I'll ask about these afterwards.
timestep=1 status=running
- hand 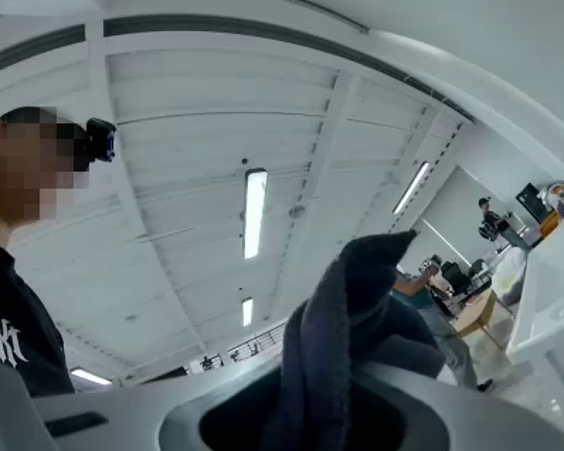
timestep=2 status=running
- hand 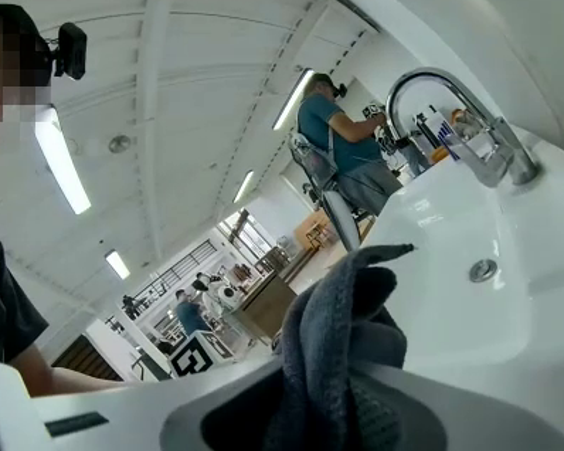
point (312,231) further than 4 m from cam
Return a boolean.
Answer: true
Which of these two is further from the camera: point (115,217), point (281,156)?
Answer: point (281,156)
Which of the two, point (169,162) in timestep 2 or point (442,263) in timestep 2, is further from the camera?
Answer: point (169,162) in timestep 2
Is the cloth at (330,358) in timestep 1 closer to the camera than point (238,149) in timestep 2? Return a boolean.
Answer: true
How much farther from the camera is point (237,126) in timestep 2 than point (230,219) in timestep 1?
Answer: 1.03 m
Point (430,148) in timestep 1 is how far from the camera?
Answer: 3.88 m
